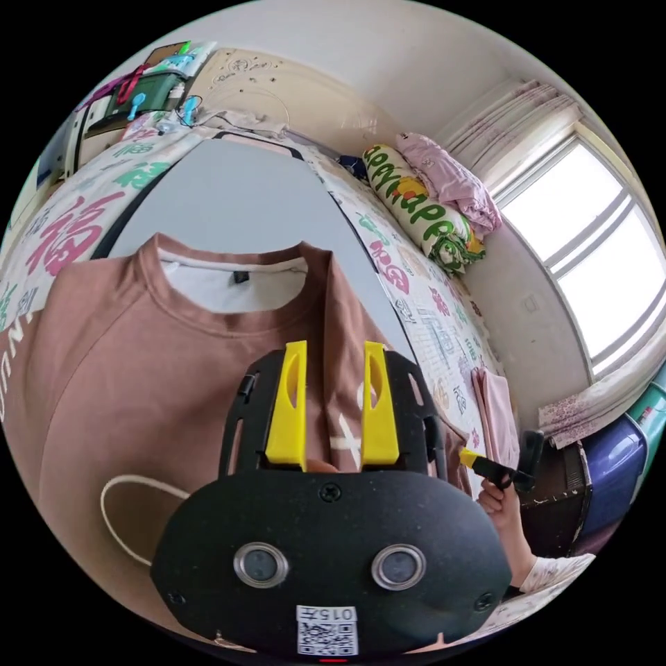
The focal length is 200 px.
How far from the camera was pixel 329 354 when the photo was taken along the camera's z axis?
28.6 centimetres

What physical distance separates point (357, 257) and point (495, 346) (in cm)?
163.7

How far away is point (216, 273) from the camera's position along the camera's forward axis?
10.33 inches

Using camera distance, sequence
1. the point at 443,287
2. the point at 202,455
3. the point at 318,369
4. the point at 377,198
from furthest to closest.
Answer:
the point at 377,198 > the point at 443,287 > the point at 318,369 > the point at 202,455

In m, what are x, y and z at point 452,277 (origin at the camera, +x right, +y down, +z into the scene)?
(1.037, -0.538, 1.477)

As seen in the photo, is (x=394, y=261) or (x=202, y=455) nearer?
(x=202, y=455)

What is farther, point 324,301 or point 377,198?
point 377,198

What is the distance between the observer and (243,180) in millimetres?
440

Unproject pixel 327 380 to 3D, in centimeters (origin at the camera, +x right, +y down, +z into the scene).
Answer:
(-1.1, 5.8, 27.2)

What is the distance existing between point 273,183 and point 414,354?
0.709 metres

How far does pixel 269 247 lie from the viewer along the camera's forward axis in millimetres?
355

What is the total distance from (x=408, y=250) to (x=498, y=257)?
43.11 inches

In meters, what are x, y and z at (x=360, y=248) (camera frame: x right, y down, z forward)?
(0.082, -0.290, 0.577)

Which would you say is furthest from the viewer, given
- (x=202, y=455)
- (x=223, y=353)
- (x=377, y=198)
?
(x=377, y=198)

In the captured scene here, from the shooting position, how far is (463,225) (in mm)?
1064

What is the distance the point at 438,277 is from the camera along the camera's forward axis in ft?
3.775

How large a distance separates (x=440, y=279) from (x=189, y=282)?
4.463 feet

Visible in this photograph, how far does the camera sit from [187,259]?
242mm

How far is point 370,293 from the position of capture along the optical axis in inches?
18.56

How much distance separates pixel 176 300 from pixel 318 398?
0.241 meters

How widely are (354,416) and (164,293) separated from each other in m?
0.326

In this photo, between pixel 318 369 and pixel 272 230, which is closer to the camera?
pixel 318 369

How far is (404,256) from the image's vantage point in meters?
0.889
